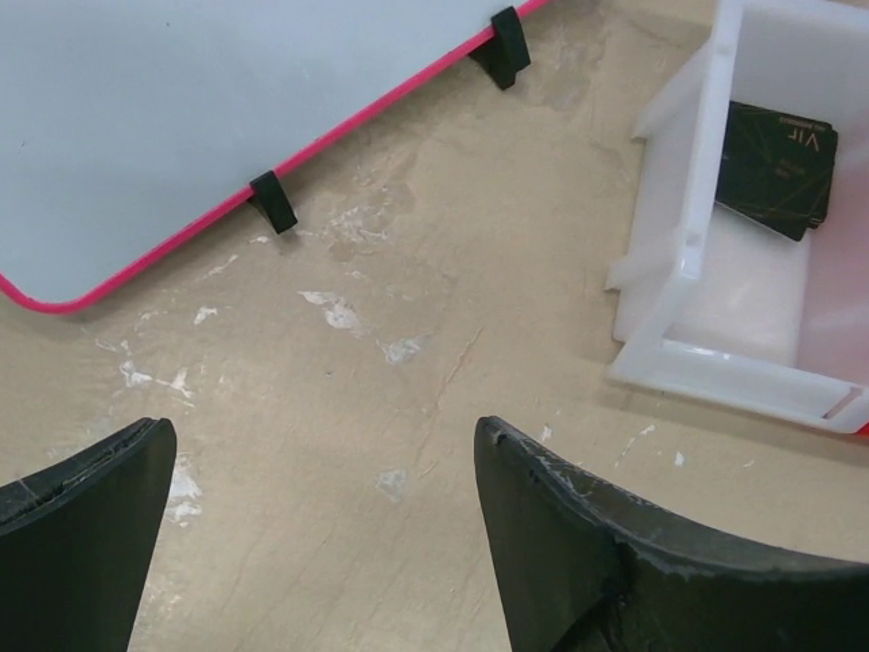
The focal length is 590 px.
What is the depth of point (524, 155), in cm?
32.7
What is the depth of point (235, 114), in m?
0.274
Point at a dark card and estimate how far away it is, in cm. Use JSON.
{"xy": [777, 166], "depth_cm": 31.3}
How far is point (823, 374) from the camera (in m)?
0.288
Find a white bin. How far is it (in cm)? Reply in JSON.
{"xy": [769, 322], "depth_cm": 31.2}
